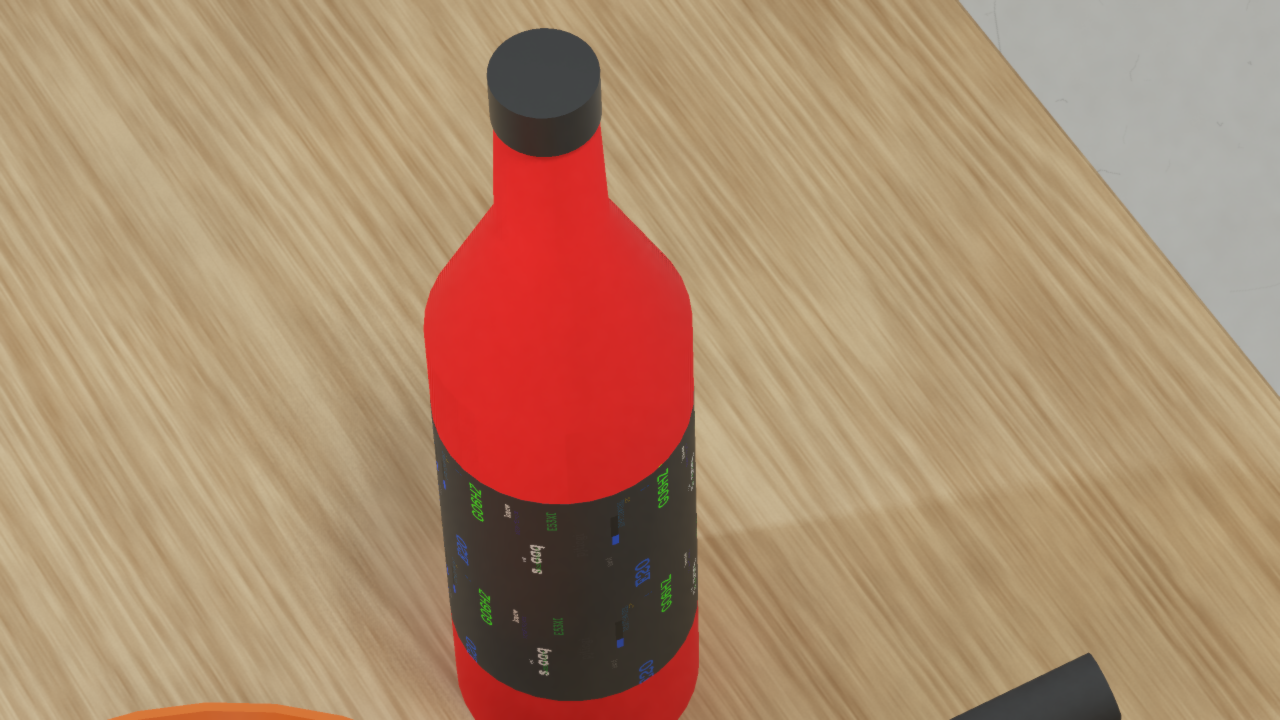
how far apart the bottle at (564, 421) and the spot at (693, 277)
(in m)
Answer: 0.27m
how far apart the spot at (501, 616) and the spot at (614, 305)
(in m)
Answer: 0.14m
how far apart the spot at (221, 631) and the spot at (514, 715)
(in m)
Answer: 0.11m
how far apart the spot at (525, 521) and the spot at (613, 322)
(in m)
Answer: 0.08m
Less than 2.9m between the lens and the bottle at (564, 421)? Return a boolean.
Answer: True
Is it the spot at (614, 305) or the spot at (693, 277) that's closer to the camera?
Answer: The spot at (614, 305)
